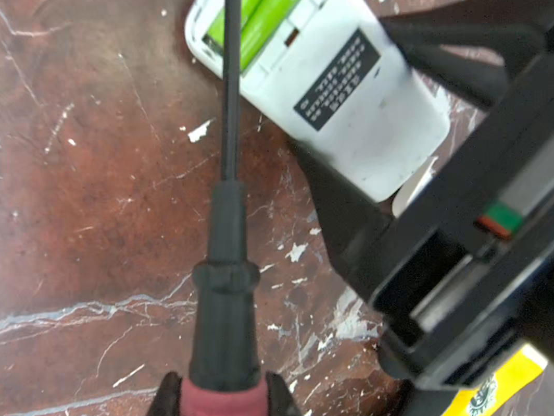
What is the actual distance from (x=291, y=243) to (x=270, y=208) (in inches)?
0.96

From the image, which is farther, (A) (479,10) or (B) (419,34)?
(B) (419,34)

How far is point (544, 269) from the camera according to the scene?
0.282ft

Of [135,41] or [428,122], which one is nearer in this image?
[135,41]

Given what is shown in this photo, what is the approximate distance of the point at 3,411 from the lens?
0.412 feet

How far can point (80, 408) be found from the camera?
14.5 cm

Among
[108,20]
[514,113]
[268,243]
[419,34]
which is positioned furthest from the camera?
[268,243]

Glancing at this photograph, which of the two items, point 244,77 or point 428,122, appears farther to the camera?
point 428,122

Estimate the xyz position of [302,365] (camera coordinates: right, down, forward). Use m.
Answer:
(0.012, 0.087, 0.220)

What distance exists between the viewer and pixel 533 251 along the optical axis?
0.271 feet

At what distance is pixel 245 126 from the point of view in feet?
0.507

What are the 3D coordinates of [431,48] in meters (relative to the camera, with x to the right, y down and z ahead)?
(0.060, -0.060, 0.151)

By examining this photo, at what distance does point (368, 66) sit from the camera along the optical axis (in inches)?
5.88

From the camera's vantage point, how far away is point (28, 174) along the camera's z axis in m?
0.110

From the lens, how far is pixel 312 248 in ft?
0.652

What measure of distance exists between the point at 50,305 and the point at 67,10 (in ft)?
0.330

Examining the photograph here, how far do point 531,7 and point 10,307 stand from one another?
0.183m

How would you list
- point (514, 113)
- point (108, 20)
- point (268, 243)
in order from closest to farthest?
point (514, 113)
point (108, 20)
point (268, 243)

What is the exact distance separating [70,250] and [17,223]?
0.068 ft

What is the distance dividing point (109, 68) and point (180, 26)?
3.1 cm

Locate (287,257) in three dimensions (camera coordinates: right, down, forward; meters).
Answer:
(0.004, 0.024, 0.190)

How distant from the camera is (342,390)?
250 mm

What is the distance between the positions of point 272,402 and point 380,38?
0.422 ft
